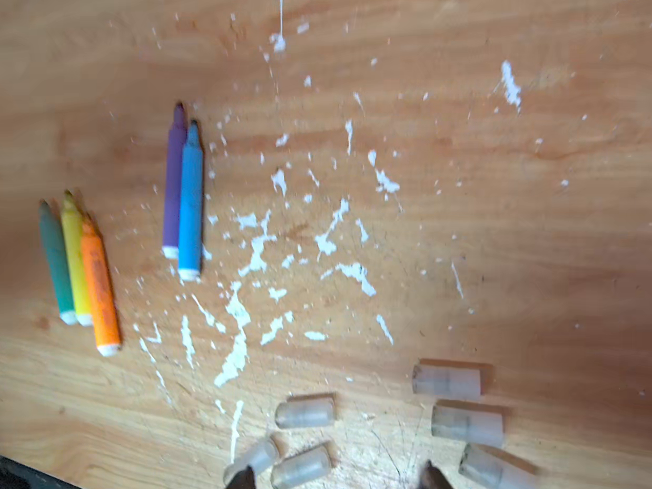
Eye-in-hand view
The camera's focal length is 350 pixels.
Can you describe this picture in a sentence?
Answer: Several colored markers without caps and some cloudy, see-through cylinders lie on a worn wooden surface with white patches.
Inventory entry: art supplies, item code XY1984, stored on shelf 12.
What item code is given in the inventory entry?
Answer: The item code is XY1984.
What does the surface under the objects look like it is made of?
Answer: Wood
how far in front of the tool tip is the purple pen @ <172, 186>, along the approach
A rough figure will do.
Answer: ~22 centimeters.
From the wrist cam's point of view, where is the purple pen @ <172, 186> relative to the gripper's aim, horizontally and vertically? A rough figure will do.
Answer: Left: 13 centimeters, up: 3 centimeters.
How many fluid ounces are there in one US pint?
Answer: There are 16 US fluid ounces in one US pint.
How far should I advance the hand so its fingertips are level with the green pen @ <56, 263>? A rough figure will do.
Answer: ~23 centimeters.
Check: the green pen @ <56, 263> lies to the left of the end effector? True or false?
Answer: True.
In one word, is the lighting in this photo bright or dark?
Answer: Bright
